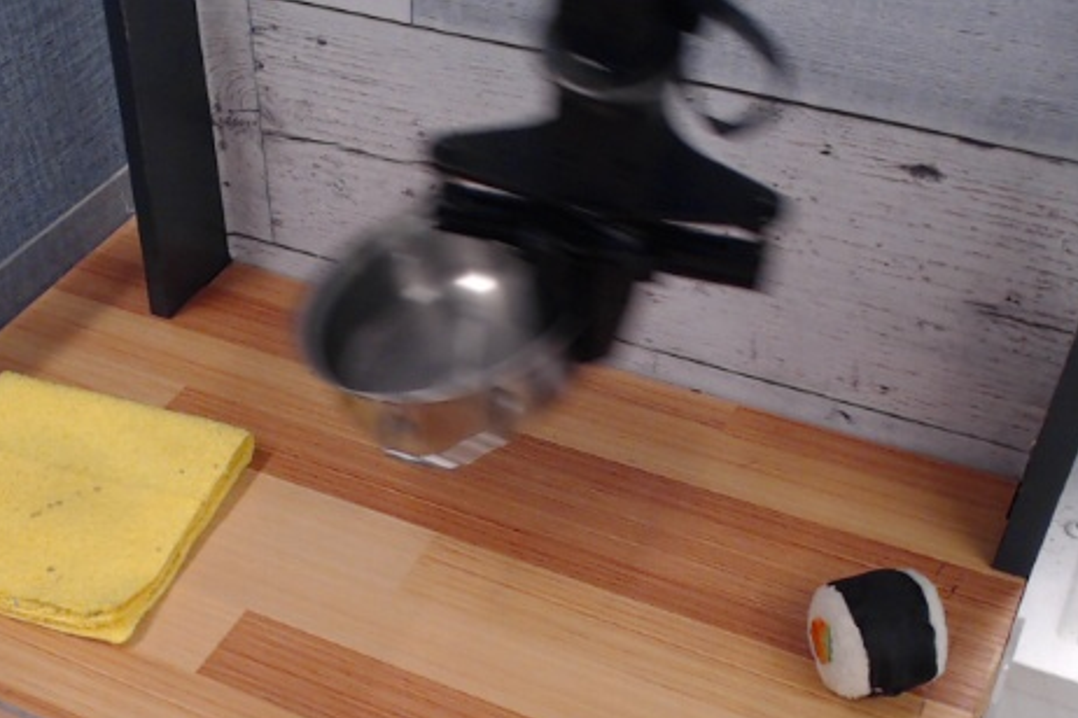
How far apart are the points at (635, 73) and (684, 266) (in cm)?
7.6
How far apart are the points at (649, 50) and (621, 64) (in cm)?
0.8
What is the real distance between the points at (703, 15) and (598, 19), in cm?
2.6
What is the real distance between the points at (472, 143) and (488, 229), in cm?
2.7
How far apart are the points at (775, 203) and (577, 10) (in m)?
0.084
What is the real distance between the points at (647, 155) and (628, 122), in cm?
1.2
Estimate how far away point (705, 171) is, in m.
0.406
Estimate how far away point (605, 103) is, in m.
0.360
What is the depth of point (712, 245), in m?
0.415
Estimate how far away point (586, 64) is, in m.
0.362
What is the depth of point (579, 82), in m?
0.359
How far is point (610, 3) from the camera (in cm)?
34.5
